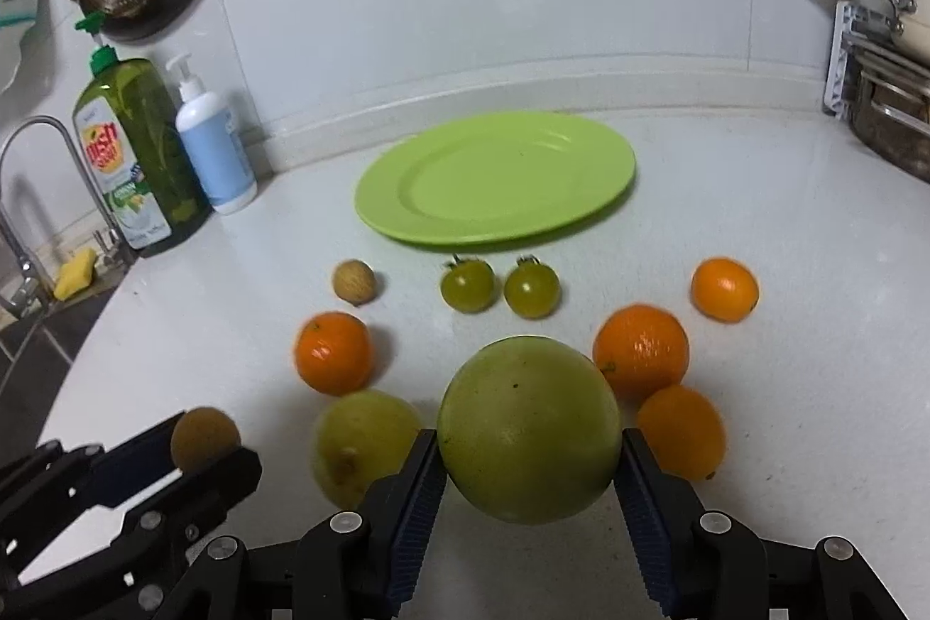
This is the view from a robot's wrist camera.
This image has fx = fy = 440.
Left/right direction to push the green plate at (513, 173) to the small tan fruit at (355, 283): left.
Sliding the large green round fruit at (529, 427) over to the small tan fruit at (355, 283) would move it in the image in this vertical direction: up.
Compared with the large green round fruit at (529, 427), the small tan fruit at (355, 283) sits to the left in the photo.
